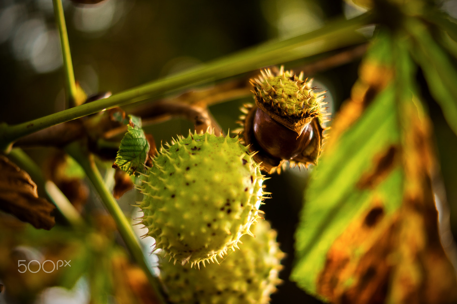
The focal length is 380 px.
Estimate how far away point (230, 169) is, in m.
0.146
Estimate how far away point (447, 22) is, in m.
0.214
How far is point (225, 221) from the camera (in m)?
0.143
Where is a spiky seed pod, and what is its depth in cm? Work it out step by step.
Position in the image: (201, 197)
Edges: (170, 259), (236, 136)
Apparent span = sqrt((236 - 170)^2 + (259 - 136)^2) = 140 px
True span ≈ 5.3 cm
Distance = focal length * true span / apparent span = 380 * 5.3 / 140 = 14.4 cm
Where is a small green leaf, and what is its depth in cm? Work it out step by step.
Position in the image: (132, 151)
Edges: (127, 172), (140, 122)
Apparent span = sqrt((140 - 127)^2 + (172 - 122)^2) = 52 px
True span ≈ 2.0 cm
Distance = focal length * true span / apparent span = 380 * 2.0 / 52 = 14.6 cm
